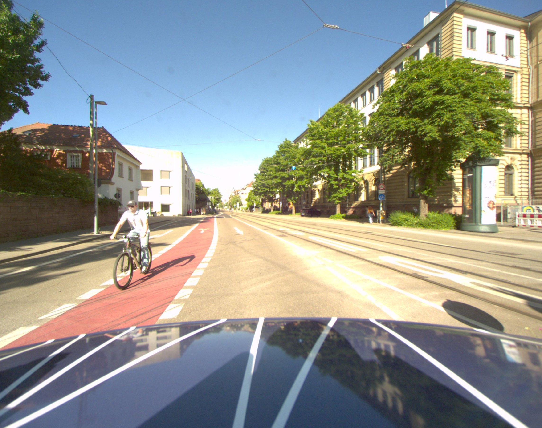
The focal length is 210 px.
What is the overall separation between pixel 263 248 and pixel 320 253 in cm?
236

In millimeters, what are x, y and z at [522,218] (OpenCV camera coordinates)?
(16775, 303, 15085)

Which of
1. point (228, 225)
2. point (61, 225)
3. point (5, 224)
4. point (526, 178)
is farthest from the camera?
point (526, 178)

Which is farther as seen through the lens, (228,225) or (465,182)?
(228,225)

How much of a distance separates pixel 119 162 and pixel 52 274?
2239cm

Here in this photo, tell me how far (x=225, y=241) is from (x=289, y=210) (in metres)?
56.1

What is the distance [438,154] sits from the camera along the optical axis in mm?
14644

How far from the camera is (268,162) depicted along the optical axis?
56.4 metres

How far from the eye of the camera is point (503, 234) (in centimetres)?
1323

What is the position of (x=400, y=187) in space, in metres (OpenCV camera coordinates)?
(14.90, -3.02, 25.37)

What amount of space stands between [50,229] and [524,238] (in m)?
26.8

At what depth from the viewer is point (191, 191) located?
5887 centimetres

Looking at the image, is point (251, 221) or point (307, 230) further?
point (251, 221)

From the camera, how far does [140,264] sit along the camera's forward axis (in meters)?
4.91

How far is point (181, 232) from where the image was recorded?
15683 mm

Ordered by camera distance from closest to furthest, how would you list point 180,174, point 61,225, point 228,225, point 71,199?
point 61,225 → point 71,199 → point 228,225 → point 180,174

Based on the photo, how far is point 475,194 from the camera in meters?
13.5

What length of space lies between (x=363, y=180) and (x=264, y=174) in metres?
34.0

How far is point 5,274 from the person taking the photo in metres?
6.03

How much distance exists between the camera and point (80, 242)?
11.0 metres

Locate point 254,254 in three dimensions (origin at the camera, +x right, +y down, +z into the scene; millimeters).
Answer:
(-651, 1501, 8042)

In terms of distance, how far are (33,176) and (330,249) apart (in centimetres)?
1821

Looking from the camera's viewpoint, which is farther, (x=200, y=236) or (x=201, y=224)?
(x=201, y=224)
